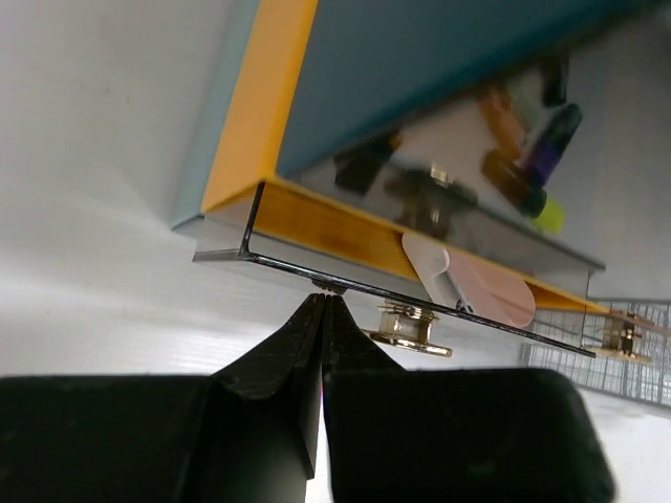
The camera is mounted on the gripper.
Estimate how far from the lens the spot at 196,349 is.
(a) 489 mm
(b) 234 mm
(b)

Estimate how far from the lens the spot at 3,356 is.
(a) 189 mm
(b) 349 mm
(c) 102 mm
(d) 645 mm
(a)

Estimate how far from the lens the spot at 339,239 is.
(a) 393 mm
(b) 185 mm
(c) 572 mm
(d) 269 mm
(b)

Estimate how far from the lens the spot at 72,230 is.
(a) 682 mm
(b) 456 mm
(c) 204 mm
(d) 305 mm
(c)

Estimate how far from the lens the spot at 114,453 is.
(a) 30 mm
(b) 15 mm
(a)

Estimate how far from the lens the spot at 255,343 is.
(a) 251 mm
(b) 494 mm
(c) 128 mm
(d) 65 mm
(a)

